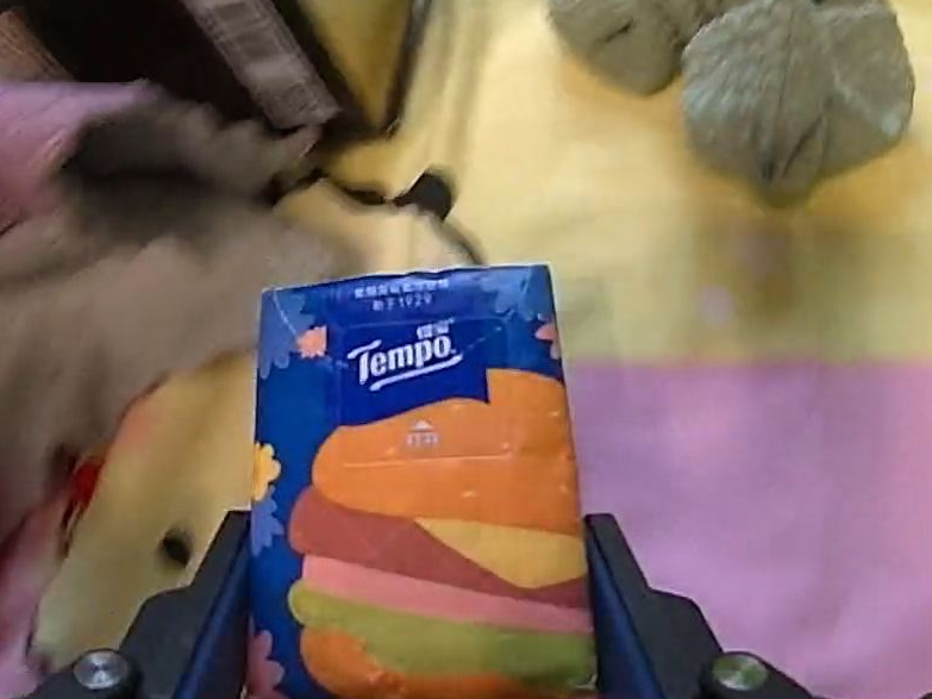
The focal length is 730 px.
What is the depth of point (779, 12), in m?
0.122
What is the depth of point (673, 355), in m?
0.142
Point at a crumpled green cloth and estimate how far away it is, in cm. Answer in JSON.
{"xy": [744, 57], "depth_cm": 12.8}
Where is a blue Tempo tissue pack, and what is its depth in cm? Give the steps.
Position in the image: (425, 498)
Edge pixels: (251, 514), (577, 486)
Apparent span = √((577 − 251)² + (514 − 486)²) = 327 px
Physical span ≈ 4.8 cm
Depth = focal length × physical span / apparent span = 730 × 4.8 / 327 = 10.7 cm
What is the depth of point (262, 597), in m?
0.099
